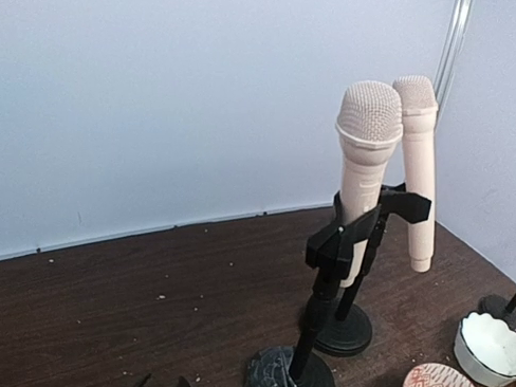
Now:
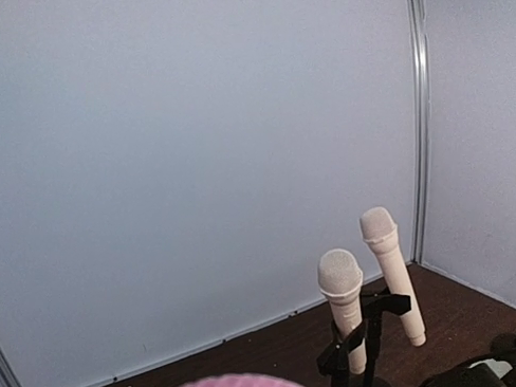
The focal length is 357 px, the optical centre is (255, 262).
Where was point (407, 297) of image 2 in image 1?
[428, 202]
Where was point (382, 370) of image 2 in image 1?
[359, 297]
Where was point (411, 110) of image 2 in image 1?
[442, 37]
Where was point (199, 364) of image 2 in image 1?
[140, 246]
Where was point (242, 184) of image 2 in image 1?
[240, 45]
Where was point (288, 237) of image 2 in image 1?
[276, 122]
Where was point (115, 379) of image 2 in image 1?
[38, 250]
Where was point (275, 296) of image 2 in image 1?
[246, 188]
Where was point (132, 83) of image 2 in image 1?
out of view
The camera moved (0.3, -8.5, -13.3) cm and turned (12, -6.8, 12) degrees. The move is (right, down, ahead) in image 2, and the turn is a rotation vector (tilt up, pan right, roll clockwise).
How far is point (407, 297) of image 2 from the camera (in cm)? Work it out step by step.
In image 1: (428, 202)
Lens distortion: too large to triangulate
Depth by eye ≈ 47.4 cm
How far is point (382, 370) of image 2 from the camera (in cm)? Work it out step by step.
In image 1: (359, 297)
Lens distortion: too large to triangulate
Depth by eye ≈ 66.2 cm
